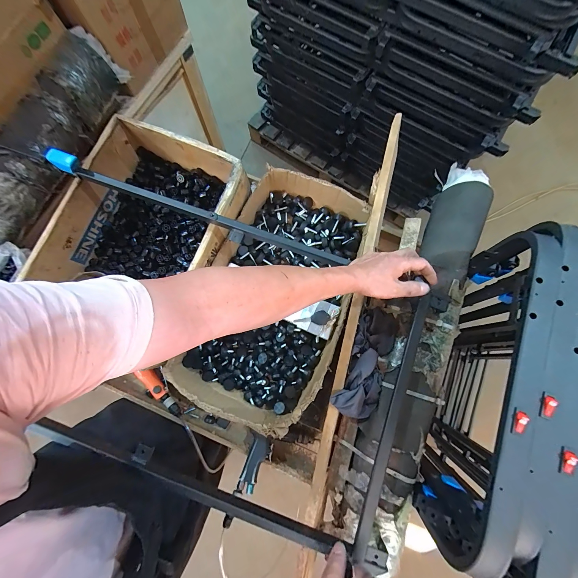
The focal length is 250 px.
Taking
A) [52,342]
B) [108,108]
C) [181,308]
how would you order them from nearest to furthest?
[52,342] < [181,308] < [108,108]

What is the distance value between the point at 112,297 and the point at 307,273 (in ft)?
0.829

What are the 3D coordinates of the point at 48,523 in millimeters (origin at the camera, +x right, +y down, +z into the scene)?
(-204, 199, 211)

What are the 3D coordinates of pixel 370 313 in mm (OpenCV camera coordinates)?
(184, 54, 563)

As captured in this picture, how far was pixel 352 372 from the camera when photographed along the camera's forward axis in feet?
1.637

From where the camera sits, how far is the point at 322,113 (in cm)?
116.7

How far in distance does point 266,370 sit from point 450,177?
2.189 feet

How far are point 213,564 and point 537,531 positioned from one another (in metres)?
1.347

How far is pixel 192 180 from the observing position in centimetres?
69.7

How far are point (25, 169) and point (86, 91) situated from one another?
0.885 ft

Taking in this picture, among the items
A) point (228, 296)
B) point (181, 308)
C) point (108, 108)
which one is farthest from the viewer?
point (108, 108)

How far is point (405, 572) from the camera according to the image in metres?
1.218

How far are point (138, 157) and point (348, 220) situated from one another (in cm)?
62.0

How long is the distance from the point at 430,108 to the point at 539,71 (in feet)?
0.955

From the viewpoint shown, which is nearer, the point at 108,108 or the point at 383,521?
the point at 383,521

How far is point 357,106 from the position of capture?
0.970m

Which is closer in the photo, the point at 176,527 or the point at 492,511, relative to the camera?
the point at 492,511

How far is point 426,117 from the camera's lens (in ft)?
3.076

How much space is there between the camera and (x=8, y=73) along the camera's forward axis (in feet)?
2.099

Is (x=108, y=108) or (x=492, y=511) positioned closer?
(x=492, y=511)

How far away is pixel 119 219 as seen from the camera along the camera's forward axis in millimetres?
695

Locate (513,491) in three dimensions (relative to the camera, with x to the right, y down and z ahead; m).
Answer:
(0.256, 0.232, 0.285)

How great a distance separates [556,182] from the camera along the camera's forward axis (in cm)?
164.4
